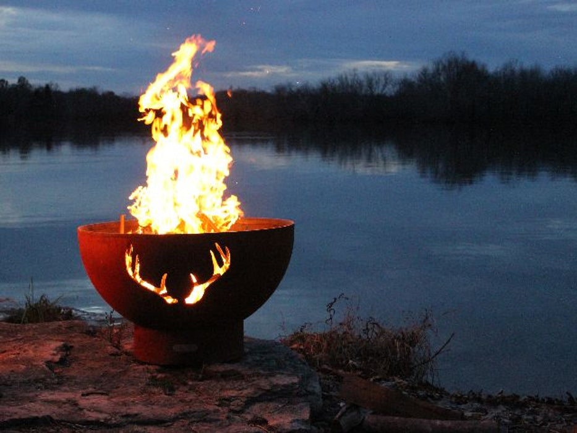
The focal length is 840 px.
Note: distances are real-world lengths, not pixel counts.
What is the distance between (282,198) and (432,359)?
12568 millimetres

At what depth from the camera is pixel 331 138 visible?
6281 centimetres

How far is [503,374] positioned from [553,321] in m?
1.83

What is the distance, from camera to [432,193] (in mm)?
21250

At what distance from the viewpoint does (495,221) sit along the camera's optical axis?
52.0 feet

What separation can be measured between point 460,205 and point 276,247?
14.1 meters

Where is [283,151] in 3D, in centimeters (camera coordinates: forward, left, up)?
(4194, 25, 326)

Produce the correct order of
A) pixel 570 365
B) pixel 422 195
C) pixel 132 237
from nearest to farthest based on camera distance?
1. pixel 132 237
2. pixel 570 365
3. pixel 422 195

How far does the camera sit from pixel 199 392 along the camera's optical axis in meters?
4.76

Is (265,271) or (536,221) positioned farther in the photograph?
(536,221)

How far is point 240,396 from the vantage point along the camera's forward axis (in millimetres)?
4676

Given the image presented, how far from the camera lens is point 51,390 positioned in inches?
185

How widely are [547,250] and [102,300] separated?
7028 mm

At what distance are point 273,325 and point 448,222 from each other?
8.52m

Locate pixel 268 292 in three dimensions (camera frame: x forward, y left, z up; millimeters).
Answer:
(5176, 126, -468)

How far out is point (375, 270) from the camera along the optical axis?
10.8 meters

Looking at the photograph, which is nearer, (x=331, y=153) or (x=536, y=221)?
(x=536, y=221)

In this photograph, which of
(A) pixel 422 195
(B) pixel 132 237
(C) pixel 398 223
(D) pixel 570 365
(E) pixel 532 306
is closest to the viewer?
(B) pixel 132 237

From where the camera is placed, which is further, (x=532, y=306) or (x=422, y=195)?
(x=422, y=195)

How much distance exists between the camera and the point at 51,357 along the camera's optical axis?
206 inches

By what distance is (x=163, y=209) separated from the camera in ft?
17.7

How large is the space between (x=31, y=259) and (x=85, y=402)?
722 centimetres

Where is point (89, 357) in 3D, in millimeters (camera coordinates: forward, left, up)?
(5340, 1268, -896)
